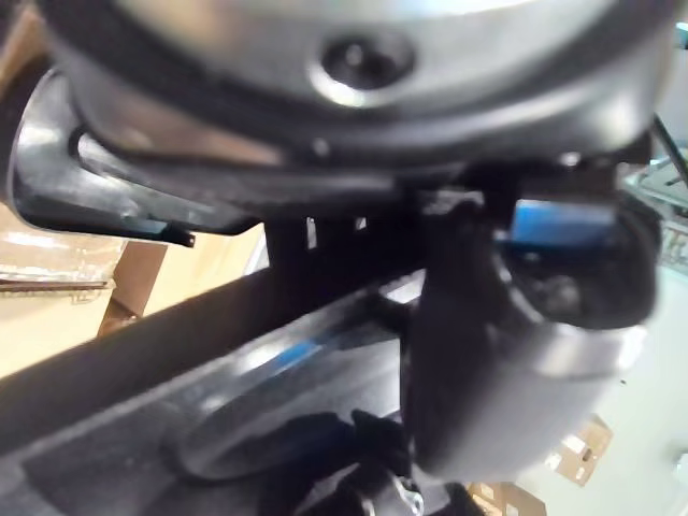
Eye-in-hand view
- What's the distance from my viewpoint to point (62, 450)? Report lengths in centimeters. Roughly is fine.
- 6 centimeters
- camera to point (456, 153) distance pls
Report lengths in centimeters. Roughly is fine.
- 5 centimeters
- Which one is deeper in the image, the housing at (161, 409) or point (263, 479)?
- Point (263, 479)
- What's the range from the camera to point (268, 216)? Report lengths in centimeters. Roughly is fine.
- 7 centimeters
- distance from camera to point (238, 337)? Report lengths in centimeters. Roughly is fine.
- 7 centimeters
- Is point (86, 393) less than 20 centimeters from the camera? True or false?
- True
